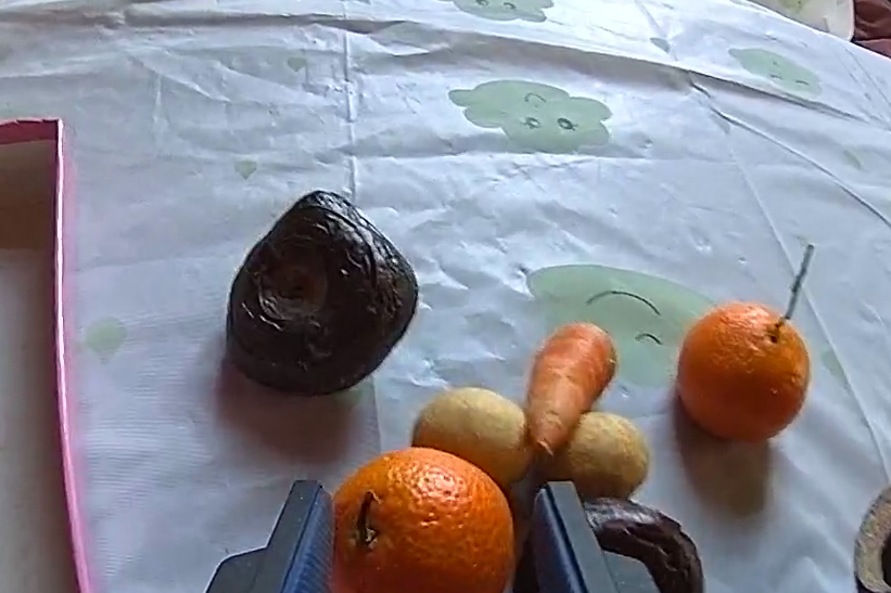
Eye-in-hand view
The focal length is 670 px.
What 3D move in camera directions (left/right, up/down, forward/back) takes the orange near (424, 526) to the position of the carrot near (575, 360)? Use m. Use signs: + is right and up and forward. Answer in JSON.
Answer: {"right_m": 0.04, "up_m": 0.03, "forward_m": 0.05}
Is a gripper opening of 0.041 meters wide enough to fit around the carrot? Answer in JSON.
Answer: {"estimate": true}
